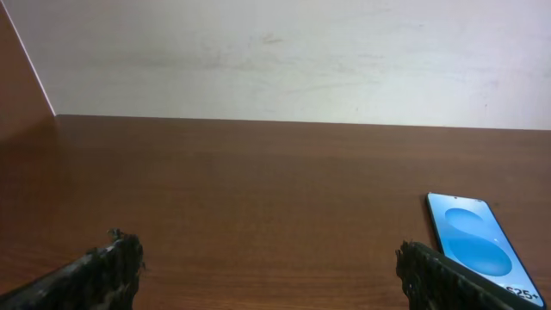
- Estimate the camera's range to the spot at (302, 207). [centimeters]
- 37.8 cm
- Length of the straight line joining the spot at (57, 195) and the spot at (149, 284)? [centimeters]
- 23.4 cm
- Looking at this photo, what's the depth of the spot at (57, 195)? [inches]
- 15.6 in
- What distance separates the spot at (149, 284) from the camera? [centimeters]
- 27.5 cm
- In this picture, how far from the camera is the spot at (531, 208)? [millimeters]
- 375 mm
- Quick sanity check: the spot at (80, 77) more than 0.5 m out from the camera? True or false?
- true
